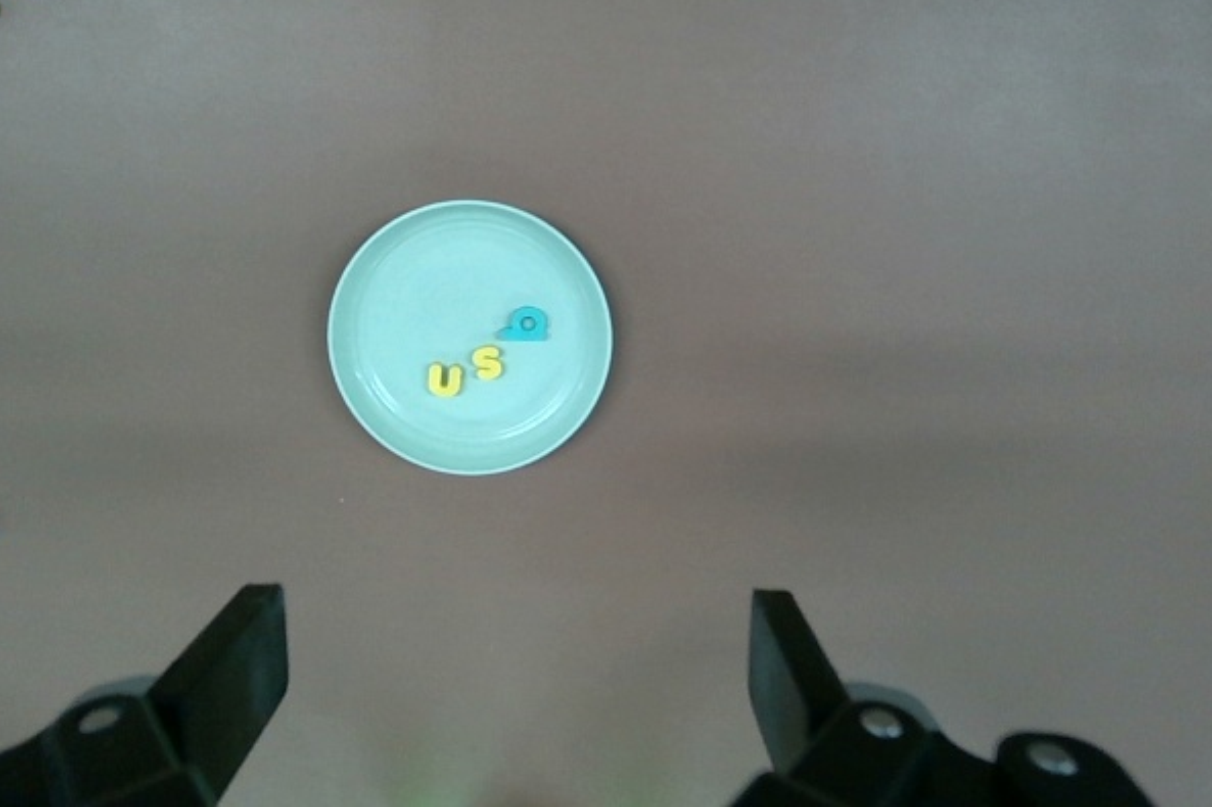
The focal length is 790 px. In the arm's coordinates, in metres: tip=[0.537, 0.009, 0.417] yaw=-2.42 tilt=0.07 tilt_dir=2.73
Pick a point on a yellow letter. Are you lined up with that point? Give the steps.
Yellow letter: at (487, 362)
Spot straight below the gripper: (540, 301)
Gap right in the picture ~ -0.039 m
Gap up in the picture ~ -0.043 m
Picture right, in the arm's axes = (cos(yaw), sin(yaw)) = (cos(-2.42), sin(-2.42)) = (-0.751, -0.661)
Picture up, in the arm's axes = (-sin(yaw), cos(yaw)) = (0.661, -0.751)
Move = gap right * picture right + gap up * picture up = -0.039 * (-0.751, -0.661) + (-0.043) * (0.661, -0.751) = (0.001, 0.058) m
New position = tip + move = (0.537, 0.009) + (0.001, 0.058) = (0.538, 0.067) m
Length of the move = sqrt(0.001**2 + 0.058**2) = 0.058 m
Lined up (within 0.02 m)? 0.058 >= 0.02, so no
